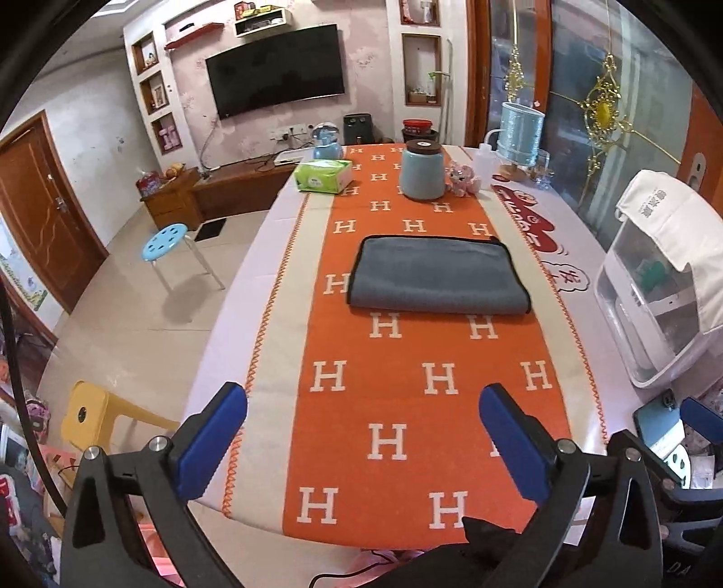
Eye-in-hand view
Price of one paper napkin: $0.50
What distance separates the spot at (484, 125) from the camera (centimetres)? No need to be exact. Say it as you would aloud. One hundred thirty centimetres.
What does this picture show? It shows a robot's view of a home interior, with a folded grey cloth lying on a table covered in an orange patterned cloth.
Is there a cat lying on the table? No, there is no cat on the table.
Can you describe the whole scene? A long table covered with an orange and cream cloth patterned with the letter H stands in a tiled room, with a folded grey cloth, a jar and a green pack on top. Robot arms with blue parts reach in from the bottom of the view. A television hangs on the far wall, with a wooden door on the left and glass panels on the right.
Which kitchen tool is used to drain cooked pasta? A colander.
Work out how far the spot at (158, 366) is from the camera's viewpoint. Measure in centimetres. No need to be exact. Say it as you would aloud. One hundred twenty-nine centimetres.
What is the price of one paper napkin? One paper napkin costs $0.50.
